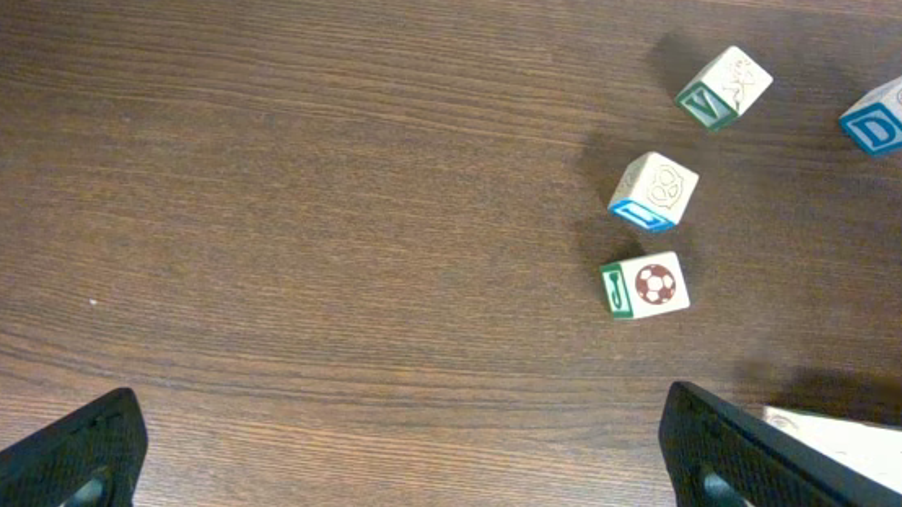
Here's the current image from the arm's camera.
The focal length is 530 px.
> How far is the blue-marked block near 873,127 from the end of the gripper fingers?
(A) 51.0 cm (B) 72.9 cm (C) 35.7 cm (D) 104.1 cm
C
> For the green-marked block near 700,101, what's the left/right correction for the gripper?
(A) left by 17.1 cm (B) right by 17.1 cm
B
> In gripper-forward terms, how far away is the soccer-ball block near 645,289 from the tips?
(A) 7.8 cm (B) 3.8 cm (C) 16.1 cm
C
> do i go right to grab the soccer-ball block near 645,289?
(A) No (B) Yes
B
